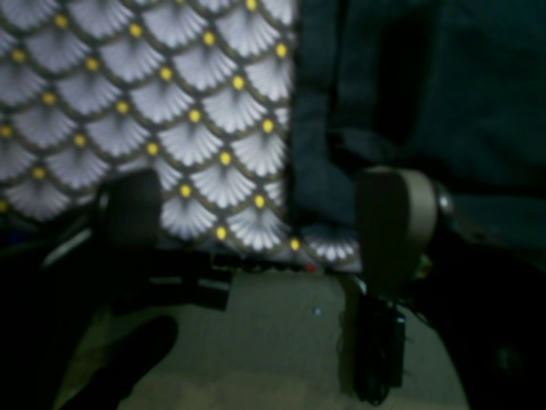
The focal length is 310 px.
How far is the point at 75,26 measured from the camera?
15.8cm

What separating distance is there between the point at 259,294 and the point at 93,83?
0.841 metres

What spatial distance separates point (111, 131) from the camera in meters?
0.161

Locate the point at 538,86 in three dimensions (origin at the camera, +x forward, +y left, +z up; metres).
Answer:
(0.152, -0.127, 0.057)

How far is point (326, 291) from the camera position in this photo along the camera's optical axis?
924 mm

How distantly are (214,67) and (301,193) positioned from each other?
0.082 metres

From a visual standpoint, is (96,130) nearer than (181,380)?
Yes

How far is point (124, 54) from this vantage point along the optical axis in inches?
6.30

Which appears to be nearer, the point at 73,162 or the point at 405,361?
the point at 73,162

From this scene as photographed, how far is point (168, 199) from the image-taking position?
0.529ft

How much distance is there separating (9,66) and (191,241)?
0.440 feet

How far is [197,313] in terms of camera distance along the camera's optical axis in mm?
935

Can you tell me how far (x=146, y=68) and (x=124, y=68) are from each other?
0.012 metres

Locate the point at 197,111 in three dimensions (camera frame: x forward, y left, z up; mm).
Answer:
(162, 40, 49)

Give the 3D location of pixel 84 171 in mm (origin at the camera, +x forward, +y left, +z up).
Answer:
(161, 101, 18)

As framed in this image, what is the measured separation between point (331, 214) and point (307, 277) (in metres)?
0.805

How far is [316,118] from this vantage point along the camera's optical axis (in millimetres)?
154

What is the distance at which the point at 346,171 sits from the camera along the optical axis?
0.154m

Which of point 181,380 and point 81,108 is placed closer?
point 81,108

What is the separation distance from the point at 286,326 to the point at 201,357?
28.2 centimetres

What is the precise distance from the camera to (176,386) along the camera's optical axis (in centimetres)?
93.1
